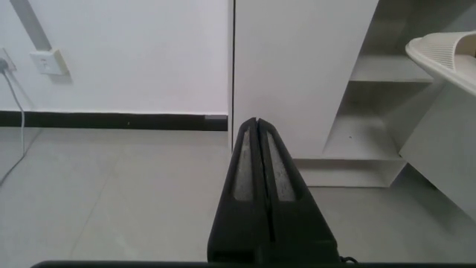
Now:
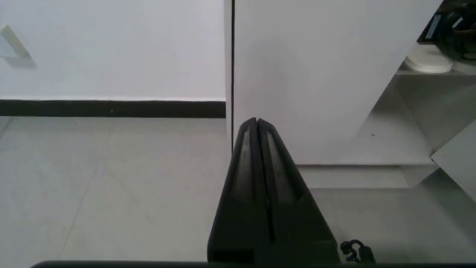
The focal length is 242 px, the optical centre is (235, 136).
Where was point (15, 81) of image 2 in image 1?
[52, 96]
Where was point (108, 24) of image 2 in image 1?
[136, 50]
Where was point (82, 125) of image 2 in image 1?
[102, 135]
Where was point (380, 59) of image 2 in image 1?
[338, 63]
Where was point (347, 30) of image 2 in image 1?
[311, 42]
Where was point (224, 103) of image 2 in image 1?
[225, 117]
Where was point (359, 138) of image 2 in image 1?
[338, 138]
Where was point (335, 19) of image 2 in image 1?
[302, 34]
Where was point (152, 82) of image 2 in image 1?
[165, 97]
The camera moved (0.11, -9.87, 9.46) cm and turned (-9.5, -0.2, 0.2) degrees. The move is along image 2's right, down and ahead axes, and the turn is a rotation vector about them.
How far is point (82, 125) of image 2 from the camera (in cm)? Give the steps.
In image 1: (102, 135)
Lens distortion: small
Without the rotation = (102, 135) rotated by (9.5, 0.2, -0.2) degrees = (101, 95)
Disparity in y = 95 - 125 = -30 px
Pixels from centre = 95 - 136 = -41 px
Depth = (focal length * move down - pixels from centre * move ahead) / disparity = (242 * (-9.87) - (-41) * 9.46) / (-30) = (-2388.54 - (-387.86)) / (-30) = -2000.68 / (-30) = 66.7 cm
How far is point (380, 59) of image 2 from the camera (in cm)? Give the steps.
In image 1: (338, 63)
Lens distortion: small
Without the rotation = (338, 63) rotated by (9.5, 0.2, -0.2) degrees = (346, 16)
Disparity in y = 16 - 59 = -43 px
Pixels from centre = 16 - 136 = -120 px
Depth = (focal length * move down - pixels from centre * move ahead) / disparity = (242 * (-9.87) - (-120) * 9.46) / (-43) = (-2388.54 - (-1135.2)) / (-43) = -1253.34 / (-43) = 29.1 cm
